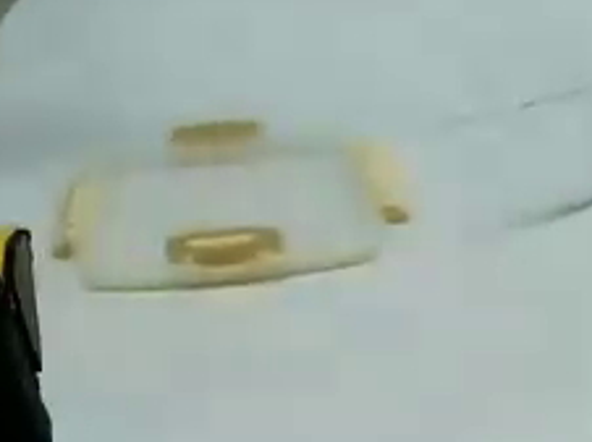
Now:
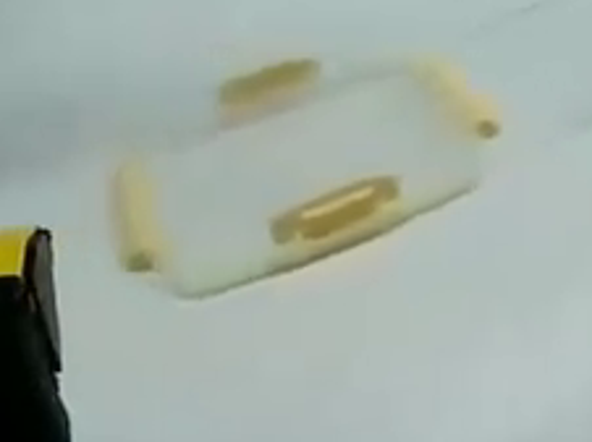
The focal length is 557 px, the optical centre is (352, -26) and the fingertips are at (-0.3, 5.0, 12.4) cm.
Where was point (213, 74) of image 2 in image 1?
[174, 118]
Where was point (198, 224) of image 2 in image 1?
[118, 234]
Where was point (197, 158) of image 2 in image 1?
[141, 185]
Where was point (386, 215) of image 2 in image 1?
[276, 264]
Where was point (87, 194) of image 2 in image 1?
[49, 196]
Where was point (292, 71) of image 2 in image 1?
[236, 130]
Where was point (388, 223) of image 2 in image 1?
[280, 272]
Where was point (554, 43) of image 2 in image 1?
[498, 148]
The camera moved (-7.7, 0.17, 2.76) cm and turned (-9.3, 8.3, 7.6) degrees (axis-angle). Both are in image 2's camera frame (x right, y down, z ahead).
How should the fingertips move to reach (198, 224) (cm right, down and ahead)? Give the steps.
Match in image 1: (118, 234)
Lens distortion: too large to triangulate
Depth by eye ≈ 25.4 cm
Right of the camera ≈ -7.8 cm
Down from the camera ≈ 12.7 cm
From the fingertips = (right, down, depth) - fingertips = (-7.8, 12.7, 25.4) - (-0.3, 5.0, 12.4) = (-7.5, 7.7, 13.0) cm
Would the fingertips close on that exact spot? no
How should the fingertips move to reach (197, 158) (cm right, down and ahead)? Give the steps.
Match in image 1: (141, 185)
Lens distortion: too large to triangulate
Depth by eye ≈ 29.3 cm
Right of the camera ≈ -8.7 cm
Down from the camera ≈ 10.4 cm
From the fingertips = (right, down, depth) - fingertips = (-8.7, 10.4, 29.3) - (-0.3, 5.0, 12.4) = (-8.4, 5.4, 16.9) cm
Would the fingertips close on that exact spot? no
